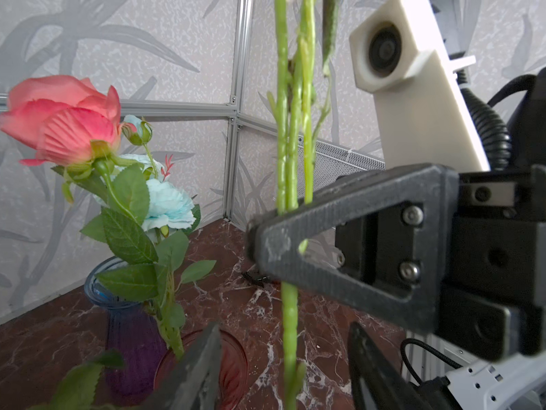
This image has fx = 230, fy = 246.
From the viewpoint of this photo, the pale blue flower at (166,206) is 9 in away.
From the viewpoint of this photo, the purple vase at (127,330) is 14 in away.
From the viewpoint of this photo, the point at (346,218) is 3 in away.
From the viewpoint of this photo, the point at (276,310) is 24 in away.
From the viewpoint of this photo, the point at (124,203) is 8 in away.
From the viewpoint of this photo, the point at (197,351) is 3 in away.
